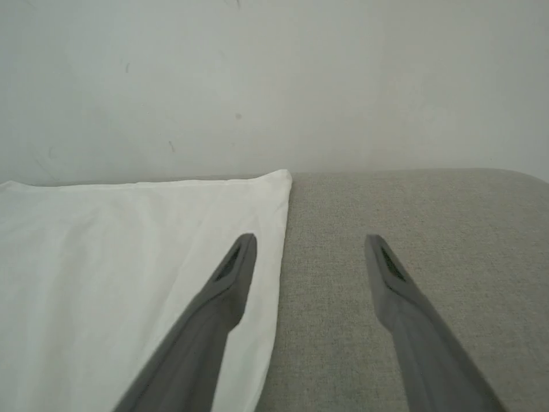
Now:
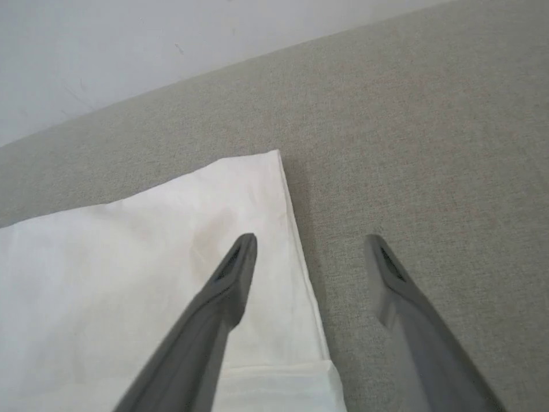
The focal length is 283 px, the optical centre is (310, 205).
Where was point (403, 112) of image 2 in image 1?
[422, 285]
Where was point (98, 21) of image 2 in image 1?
[96, 98]
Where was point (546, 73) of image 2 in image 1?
out of view
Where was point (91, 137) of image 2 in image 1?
[20, 217]
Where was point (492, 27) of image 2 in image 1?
[501, 201]
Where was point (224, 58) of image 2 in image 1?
[217, 163]
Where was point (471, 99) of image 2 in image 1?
[502, 285]
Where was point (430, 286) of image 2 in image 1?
out of view
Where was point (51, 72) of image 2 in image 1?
[23, 130]
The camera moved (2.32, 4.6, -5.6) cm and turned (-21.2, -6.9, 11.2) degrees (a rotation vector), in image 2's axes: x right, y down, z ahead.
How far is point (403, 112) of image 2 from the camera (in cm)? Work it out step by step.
Same point in image 1: (422, 285)
Lens distortion: small
Without the rotation = (422, 285) rotated by (21.2, 6.9, -11.2) degrees = (465, 153)
Parallax in x = 465 - 403 = 62 px
Pixels from centre = 465 - 310 = 155 px
Depth = (focal length × move right - pixels from centre × move ahead) / parallax = (283 × 2.32 - 155 × (-5.6)) / 62 = (656.56 - (-868)) / 62 = 1524.56 / 62 = 24.6 cm
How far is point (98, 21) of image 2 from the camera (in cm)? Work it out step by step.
Same point in image 1: (96, 98)
Lens distortion: too large to triangulate
Estimated depth ≈ 44.4 cm
